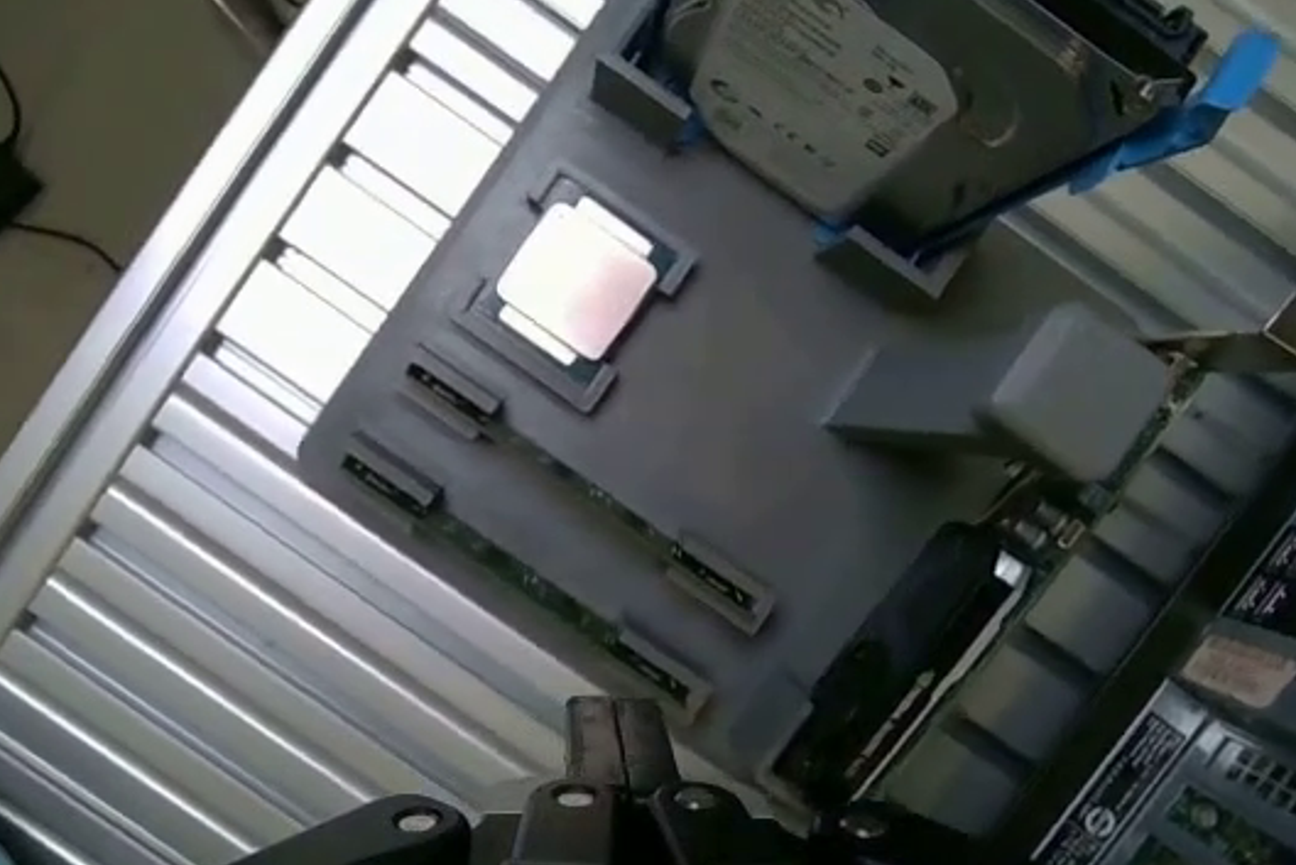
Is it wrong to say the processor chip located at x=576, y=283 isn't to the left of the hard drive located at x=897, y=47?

Yes.

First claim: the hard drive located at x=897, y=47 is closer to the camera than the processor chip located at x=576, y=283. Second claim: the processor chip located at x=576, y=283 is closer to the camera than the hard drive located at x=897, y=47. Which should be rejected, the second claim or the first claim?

The second claim.

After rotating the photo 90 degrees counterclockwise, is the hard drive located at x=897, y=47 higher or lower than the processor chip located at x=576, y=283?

Higher.

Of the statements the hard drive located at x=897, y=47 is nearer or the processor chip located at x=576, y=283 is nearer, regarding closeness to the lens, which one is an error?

The processor chip is nearer.

